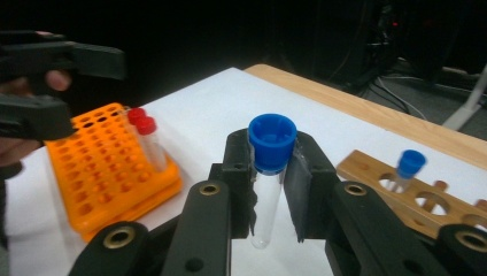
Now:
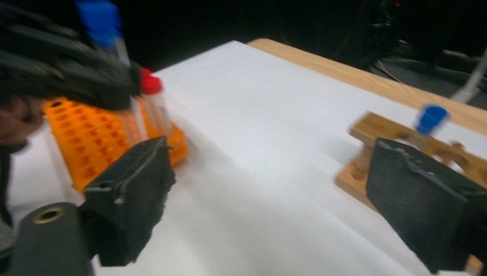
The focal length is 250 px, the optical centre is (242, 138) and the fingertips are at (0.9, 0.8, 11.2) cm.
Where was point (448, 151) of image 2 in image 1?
[431, 193]
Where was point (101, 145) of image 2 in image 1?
[99, 179]
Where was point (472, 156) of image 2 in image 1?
[452, 199]
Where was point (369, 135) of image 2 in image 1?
[353, 175]
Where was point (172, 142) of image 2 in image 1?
[167, 176]
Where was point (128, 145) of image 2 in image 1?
[124, 180]
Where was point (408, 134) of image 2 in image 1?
[394, 175]
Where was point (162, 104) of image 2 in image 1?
[156, 140]
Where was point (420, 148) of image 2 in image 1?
[404, 191]
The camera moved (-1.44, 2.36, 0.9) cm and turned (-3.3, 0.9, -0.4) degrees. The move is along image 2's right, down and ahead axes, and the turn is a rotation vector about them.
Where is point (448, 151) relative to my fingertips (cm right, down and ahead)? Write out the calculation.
In image 1: (431, 193)
Lens distortion: small
With the camera's turn undone = (431, 193) rotated by (3.3, -0.9, 0.4) degrees = (423, 179)
Disparity in y = 179 - 151 = 28 px
Pixels from centre = 179 - 138 = 41 px
Depth = (focal length * move down - pixels from centre * move ahead) / disparity = (250 * 2.36 - 41 * 0.9) / 28 = (590 - 36.9) / 28 = 553.1 / 28 = 19.8 cm
Right of the camera: about 16.5 cm
Down from the camera: about 1.0 cm
From the fingertips = (right, down, depth) - fingertips = (16.5, 1.0, 19.8) - (0.9, 0.8, 11.2) = (15.6, 0.2, 8.6) cm
Between the fingers? no
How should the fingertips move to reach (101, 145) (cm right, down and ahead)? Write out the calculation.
In image 1: (99, 179)
Lens distortion: small
With the camera's turn undone = (99, 179) rotated by (3.3, -0.9, 0.4) degrees = (95, 164)
Disparity in y = 164 - 145 = 19 px
Pixels from centre = 164 - 138 = 26 px
Depth = (focal length * move down - pixels from centre * move ahead) / disparity = (250 * 2.36 - 26 * 0.9) / 19 = (590 - 23.4) / 19 = 566.6 / 19 = 29.8 cm
Right of the camera = (x - centre x) * depth / focal length = (101 - 242) * 29.8 / 250 = -16.8 cm
Down from the camera = (y - centre y) * depth / focal length = (145 - 138) * 29.8 / 250 = 0.8 cm
From the fingertips = (right, down, depth) - fingertips = (-16.8, 0.8, 29.8) - (0.9, 0.8, 11.2) = (-17.7, 0.0, 18.6) cm
Between the fingers? no
